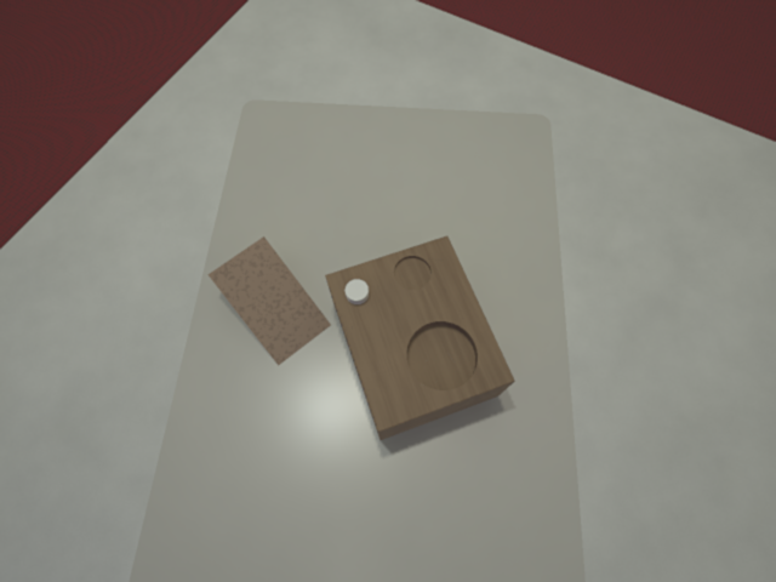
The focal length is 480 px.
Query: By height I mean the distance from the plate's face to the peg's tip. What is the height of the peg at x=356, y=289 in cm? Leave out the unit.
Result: 0.7
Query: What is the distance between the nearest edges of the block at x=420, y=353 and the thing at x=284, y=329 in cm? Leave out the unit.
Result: 0.6
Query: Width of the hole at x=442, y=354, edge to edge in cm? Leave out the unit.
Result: 4.2
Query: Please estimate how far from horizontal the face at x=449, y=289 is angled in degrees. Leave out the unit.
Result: 0
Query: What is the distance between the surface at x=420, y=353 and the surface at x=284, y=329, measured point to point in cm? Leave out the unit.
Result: 10.0
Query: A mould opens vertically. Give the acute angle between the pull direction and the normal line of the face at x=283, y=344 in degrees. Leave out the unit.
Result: 22
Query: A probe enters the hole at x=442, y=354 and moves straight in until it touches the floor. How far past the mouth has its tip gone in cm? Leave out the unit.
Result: 0.8
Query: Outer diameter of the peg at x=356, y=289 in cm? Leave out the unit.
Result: 1.4
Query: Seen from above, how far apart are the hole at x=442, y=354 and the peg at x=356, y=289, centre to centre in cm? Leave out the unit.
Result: 6.3
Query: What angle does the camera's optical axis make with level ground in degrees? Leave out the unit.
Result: 67
